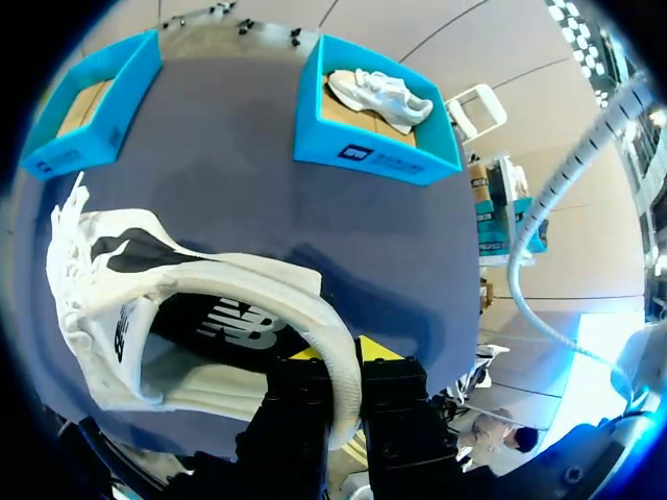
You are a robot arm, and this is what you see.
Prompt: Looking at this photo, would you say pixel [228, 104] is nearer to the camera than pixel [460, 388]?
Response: yes

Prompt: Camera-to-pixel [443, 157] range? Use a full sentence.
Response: The z-distance from the camera to pixel [443, 157] is 49.8 centimeters.

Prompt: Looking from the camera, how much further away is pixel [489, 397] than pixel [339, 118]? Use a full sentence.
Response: From the camera, pixel [489, 397] is more distant than pixel [339, 118] by 89.6 centimeters.

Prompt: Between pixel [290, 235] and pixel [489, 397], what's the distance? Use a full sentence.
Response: In the real scene, pixel [290, 235] and pixel [489, 397] are separated by 211.4 centimeters, point to point.

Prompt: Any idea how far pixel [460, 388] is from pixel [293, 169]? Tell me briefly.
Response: Straight-line distance, pixel [460, 388] to pixel [293, 169]: 149.1 centimeters.

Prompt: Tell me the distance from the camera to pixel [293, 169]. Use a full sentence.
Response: Seen from the camera, pixel [293, 169] lies at a depth of 40.6 centimeters.

